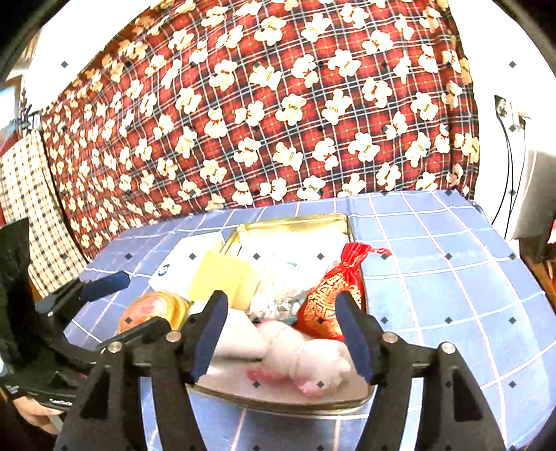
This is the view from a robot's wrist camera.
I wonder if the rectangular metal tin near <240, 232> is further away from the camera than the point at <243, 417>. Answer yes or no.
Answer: Yes
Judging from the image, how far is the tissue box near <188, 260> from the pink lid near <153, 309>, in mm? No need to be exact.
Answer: 100
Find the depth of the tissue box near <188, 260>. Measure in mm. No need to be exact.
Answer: 309
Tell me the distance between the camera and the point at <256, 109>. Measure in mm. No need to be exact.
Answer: 423
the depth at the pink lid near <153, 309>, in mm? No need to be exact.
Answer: 232
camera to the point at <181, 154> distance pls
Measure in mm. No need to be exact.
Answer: 496
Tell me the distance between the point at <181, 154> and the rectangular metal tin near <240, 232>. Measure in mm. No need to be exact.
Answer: 314
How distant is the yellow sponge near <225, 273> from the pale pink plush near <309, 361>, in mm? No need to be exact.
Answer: 120
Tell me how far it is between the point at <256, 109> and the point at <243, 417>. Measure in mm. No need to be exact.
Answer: 545
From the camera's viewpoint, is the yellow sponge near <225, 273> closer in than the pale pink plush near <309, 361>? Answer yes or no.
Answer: No
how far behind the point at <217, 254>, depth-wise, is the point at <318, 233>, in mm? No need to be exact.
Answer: 141
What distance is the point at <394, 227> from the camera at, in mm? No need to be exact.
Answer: 363
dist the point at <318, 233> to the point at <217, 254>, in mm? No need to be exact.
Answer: 198
